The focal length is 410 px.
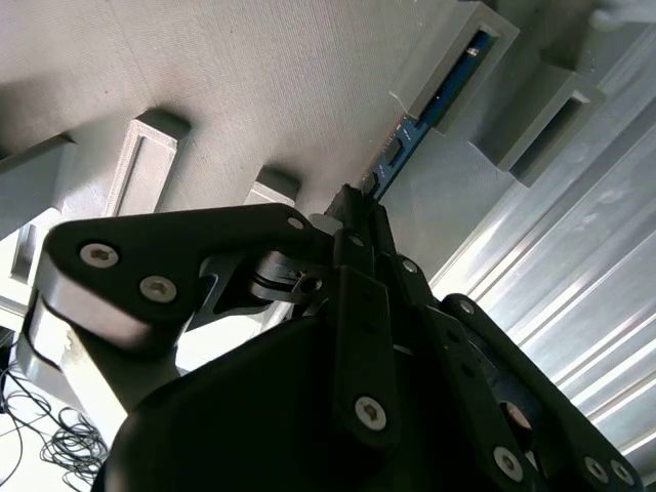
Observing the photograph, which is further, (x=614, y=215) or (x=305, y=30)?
(x=614, y=215)

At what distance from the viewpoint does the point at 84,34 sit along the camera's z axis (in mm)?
137

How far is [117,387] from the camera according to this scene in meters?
0.07

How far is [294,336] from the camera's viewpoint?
8.4cm

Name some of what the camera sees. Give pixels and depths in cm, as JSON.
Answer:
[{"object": "grey plastic slotted holder block", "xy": [435, 62], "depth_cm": 12.1}]

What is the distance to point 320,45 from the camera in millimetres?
136

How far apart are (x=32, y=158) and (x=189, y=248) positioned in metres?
0.09

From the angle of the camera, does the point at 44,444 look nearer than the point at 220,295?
No

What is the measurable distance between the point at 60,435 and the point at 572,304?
69.80 inches

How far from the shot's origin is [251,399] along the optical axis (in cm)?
6.6

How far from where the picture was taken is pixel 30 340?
81 millimetres

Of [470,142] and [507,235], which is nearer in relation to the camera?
[470,142]

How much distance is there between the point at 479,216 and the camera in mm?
169

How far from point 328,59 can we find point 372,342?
0.10m

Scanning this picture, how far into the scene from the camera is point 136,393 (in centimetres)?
6.7

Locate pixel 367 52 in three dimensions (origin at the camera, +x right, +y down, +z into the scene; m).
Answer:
(0.014, -0.064, 0.137)

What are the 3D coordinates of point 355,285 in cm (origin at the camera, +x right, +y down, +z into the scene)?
(0.7, 1.0, 9.7)

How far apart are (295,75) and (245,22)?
0.02 meters
